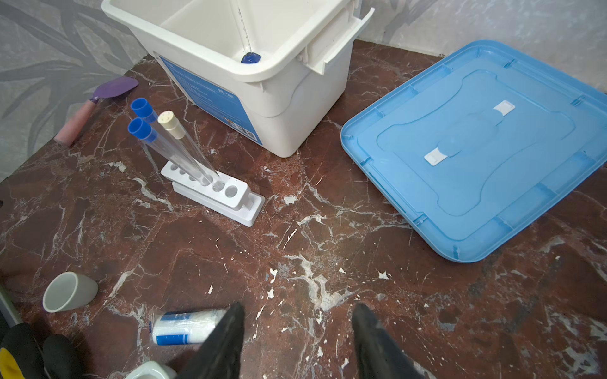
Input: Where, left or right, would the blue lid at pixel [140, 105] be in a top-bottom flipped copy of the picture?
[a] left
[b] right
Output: a
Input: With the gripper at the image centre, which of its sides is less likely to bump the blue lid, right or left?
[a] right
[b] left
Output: a
